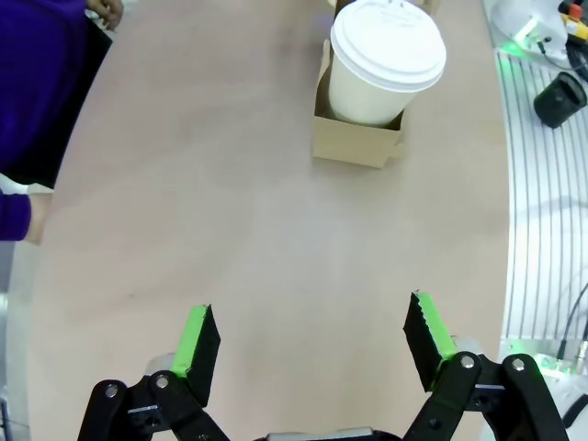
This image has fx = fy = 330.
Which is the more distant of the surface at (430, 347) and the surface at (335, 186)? The surface at (335, 186)
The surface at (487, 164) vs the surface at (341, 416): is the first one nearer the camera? No
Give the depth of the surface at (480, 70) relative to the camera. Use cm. Around 39.9 centimetres
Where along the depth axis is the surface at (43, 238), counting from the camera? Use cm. Around 37.6 centimetres
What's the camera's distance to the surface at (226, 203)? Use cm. Around 37.3 centimetres
